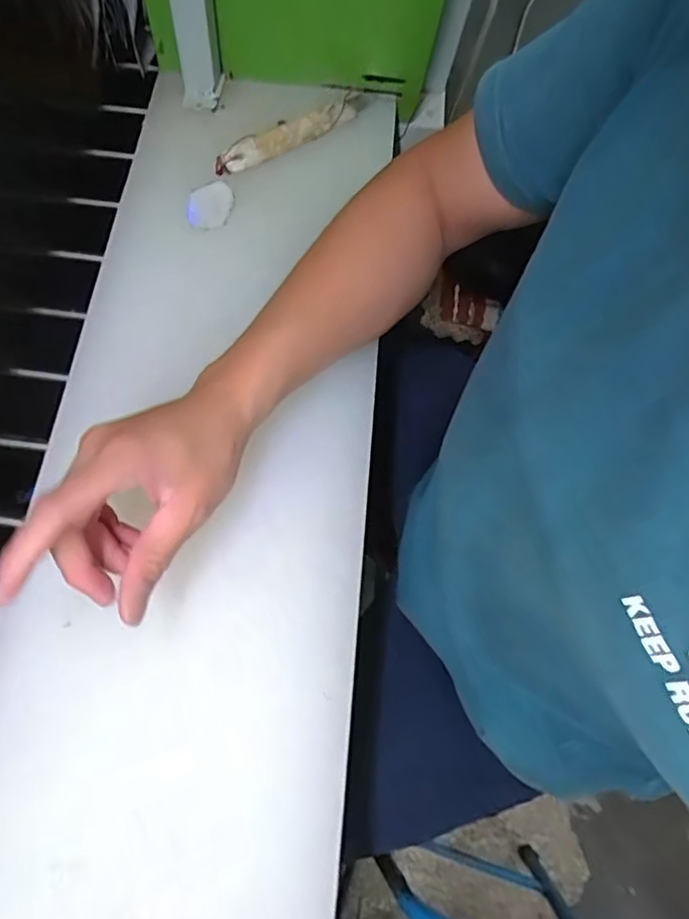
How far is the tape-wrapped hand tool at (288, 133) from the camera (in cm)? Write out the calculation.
Opposite edges: (215, 168), (359, 103)
Physical size across the line of sight: about 14.6 cm
Apparent size = sqrt((359 - 215)^2 + (168 - 103)^2) = 158 px
Focal length: about 580 px
Distance from the camera = focal length * physical size / apparent size = 580 * 14.6 / 158 = 53.6 cm
